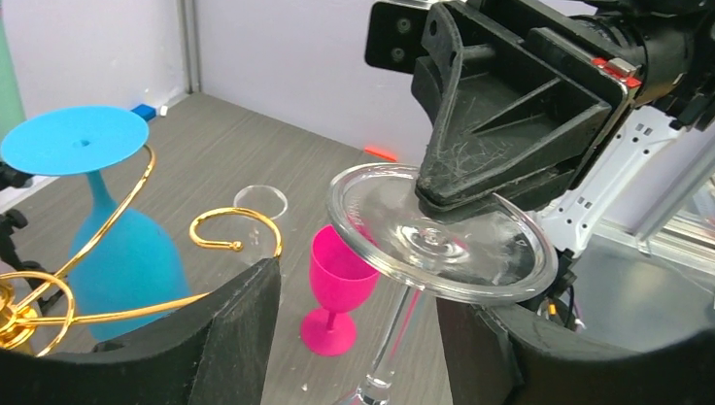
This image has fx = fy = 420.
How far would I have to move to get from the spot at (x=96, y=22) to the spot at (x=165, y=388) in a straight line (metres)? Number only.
0.811
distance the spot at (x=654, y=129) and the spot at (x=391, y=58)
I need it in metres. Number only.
0.372
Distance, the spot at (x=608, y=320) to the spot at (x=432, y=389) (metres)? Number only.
0.345
